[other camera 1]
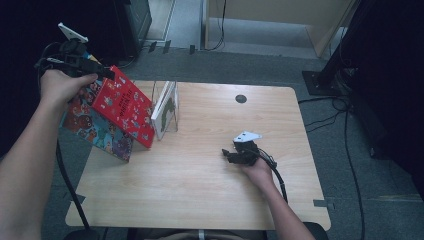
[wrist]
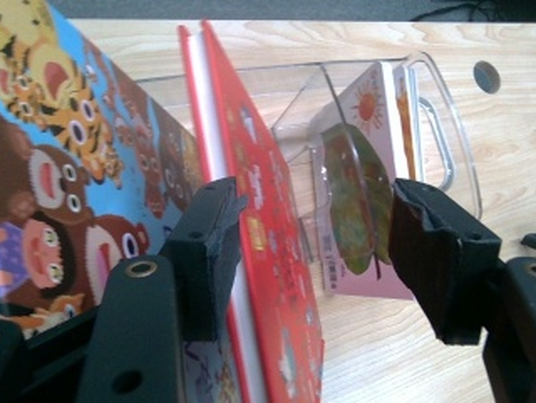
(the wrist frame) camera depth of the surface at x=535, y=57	541 mm
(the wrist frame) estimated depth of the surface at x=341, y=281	325 mm
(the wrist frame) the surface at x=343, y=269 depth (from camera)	319 mm
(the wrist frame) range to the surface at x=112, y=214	135 mm
